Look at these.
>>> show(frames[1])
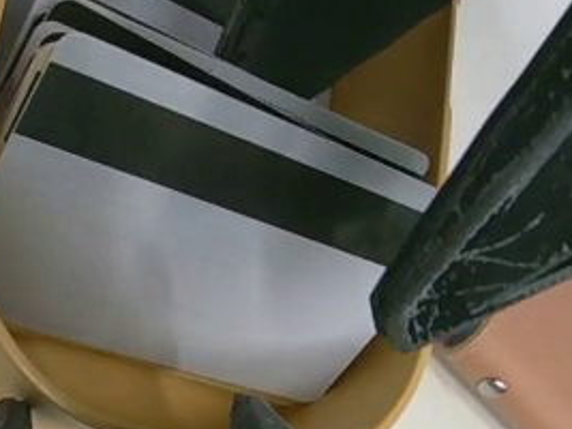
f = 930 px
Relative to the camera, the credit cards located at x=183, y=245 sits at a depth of 16.7 centimeters.
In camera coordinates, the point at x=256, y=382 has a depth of 18.7 centimeters.
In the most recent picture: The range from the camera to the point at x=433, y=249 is 12.7 centimeters.
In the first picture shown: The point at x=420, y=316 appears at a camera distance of 13.2 centimeters.
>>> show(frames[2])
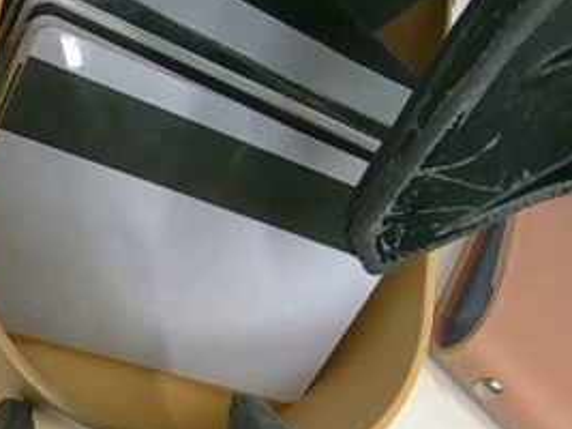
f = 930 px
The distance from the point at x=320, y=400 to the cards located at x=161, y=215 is 5.4 centimeters.
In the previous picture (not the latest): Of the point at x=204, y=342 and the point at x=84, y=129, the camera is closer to the point at x=84, y=129.
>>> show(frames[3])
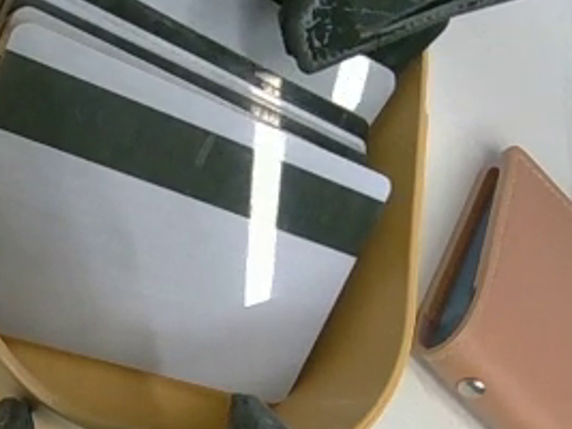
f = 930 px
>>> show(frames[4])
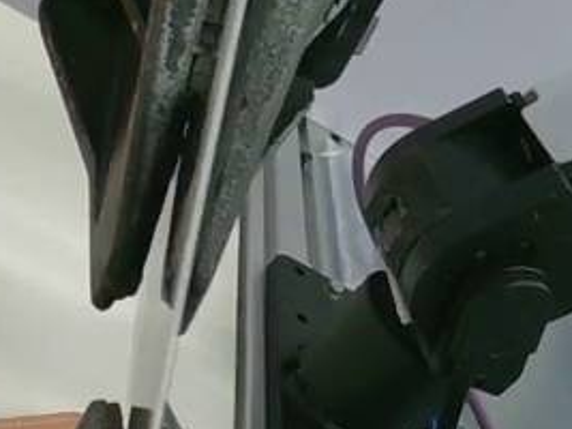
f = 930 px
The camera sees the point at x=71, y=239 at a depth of 41.4 centimeters.
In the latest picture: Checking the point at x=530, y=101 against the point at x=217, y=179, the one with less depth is the point at x=217, y=179.
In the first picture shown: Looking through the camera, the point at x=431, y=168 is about 19.5 centimeters away.
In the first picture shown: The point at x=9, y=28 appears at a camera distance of 17.2 centimeters.
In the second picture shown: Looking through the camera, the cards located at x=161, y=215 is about 16.4 centimeters away.
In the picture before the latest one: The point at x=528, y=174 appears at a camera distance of 28.3 centimeters.
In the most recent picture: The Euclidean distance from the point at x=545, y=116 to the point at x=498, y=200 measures 4.4 centimeters.
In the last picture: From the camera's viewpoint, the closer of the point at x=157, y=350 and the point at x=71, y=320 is the point at x=157, y=350.
